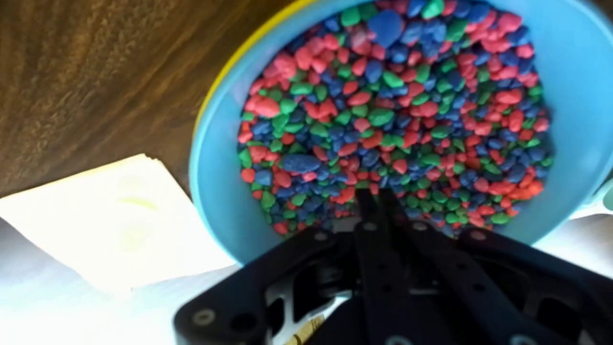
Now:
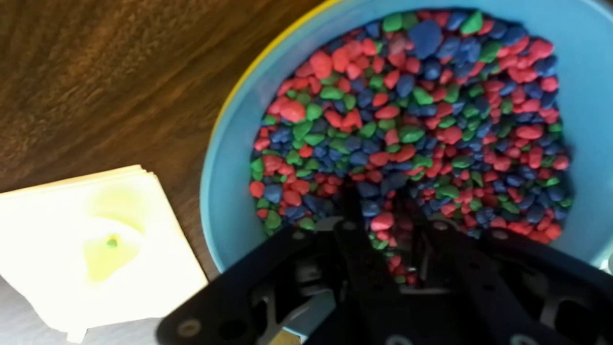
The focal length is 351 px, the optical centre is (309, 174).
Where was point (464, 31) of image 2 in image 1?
[426, 16]
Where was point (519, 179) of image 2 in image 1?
[501, 142]
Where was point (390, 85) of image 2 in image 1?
[358, 73]
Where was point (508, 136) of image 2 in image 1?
[488, 102]
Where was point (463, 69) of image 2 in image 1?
[431, 49]
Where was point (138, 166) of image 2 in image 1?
[142, 154]
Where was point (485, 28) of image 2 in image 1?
[447, 10]
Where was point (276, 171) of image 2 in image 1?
[262, 159]
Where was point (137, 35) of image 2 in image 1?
[113, 37]
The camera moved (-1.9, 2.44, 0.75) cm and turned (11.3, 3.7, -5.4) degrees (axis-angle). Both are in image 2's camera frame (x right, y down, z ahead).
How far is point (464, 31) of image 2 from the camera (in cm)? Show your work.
Match in image 1: (426, 16)
Lens distortion: small
With the camera's turn undone = (426, 16) rotated by (-11.3, -3.7, 5.4) degrees = (405, 105)
Parallax in y = 105 − 31 = 74 px
Pixels from centre = 105 − 174 = -69 px
Depth = (focal length × move down − pixels from centre × move ahead) ÷ parallax = (351 × 2.44 − (-69) × 0.75) ÷ 74 = (856.44 − (-51.75)) ÷ 74 = 908.19 ÷ 74 = 12.3 cm
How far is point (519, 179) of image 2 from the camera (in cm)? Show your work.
Match in image 1: (501, 142)
Lens distortion: small
With the camera's turn undone = (501, 142) rotated by (-11.3, -3.7, 5.4) degrees = (472, 228)
Parallax in y = 228 − 179 = 49 px
Pixels from centre = 228 − 174 = 54 px
Depth = (focal length × move down − pixels from centre × move ahead) ÷ parallax = (351 × 2.44 − 54 × 0.75) ÷ 49 = (856.44 − 40.5) ÷ 49 = 815.94 ÷ 49 = 16.7 cm
